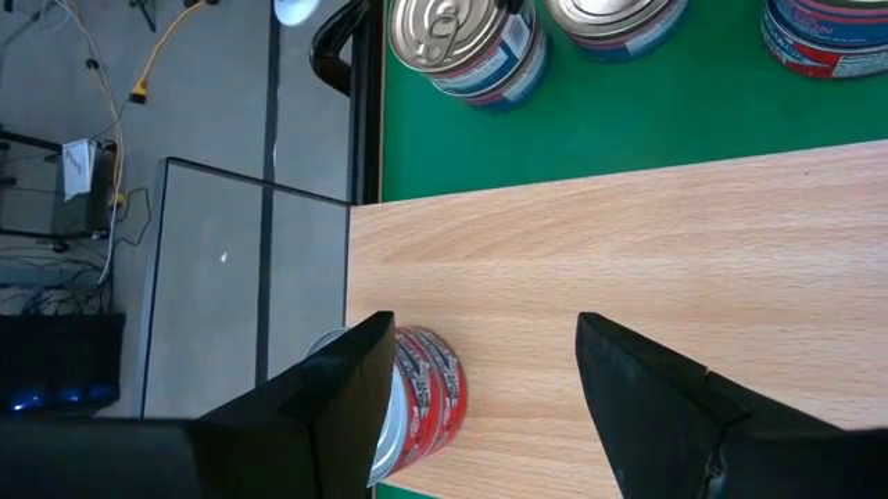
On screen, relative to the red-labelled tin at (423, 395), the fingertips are higher.
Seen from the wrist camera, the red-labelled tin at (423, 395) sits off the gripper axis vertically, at 95 millimetres down.
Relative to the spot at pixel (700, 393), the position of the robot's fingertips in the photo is higher.
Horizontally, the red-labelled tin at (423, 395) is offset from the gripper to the left.
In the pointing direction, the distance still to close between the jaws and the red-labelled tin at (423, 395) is 100 millimetres.
